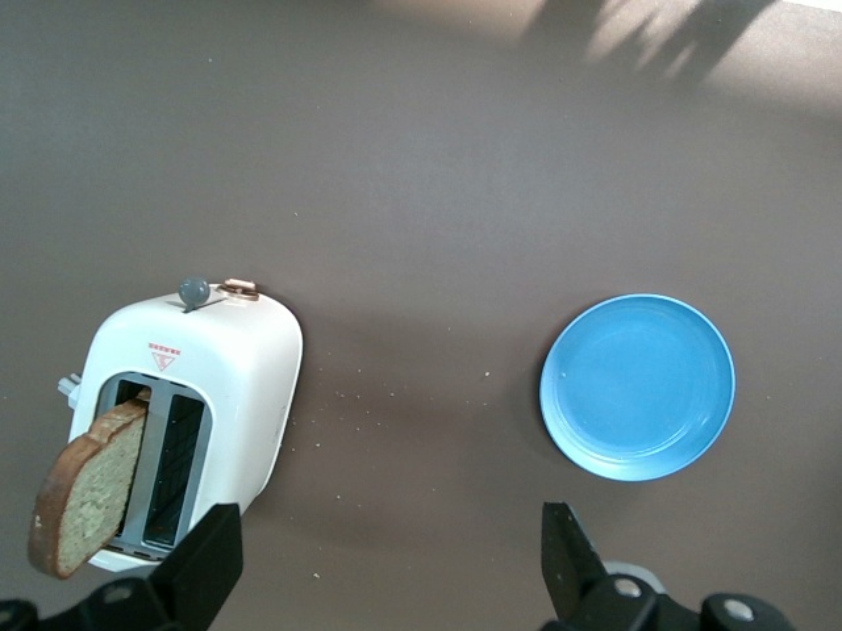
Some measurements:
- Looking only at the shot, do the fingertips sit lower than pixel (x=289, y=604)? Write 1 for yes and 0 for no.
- 0
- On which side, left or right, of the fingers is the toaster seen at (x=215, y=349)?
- left
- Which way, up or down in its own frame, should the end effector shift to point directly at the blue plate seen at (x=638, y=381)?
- down
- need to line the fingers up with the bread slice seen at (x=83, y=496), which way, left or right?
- left
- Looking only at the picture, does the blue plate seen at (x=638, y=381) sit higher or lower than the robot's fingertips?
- higher
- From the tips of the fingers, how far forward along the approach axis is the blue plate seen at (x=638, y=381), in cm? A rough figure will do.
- about 37 centimetres
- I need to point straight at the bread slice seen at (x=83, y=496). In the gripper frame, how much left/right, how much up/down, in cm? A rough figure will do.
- left by 22 centimetres, down by 7 centimetres
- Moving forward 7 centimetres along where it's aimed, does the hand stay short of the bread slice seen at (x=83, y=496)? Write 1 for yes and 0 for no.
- 1
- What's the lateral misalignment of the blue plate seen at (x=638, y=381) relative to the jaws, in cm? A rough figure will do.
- right by 24 centimetres
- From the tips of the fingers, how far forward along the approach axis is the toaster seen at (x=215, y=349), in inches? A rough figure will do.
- about 8 inches
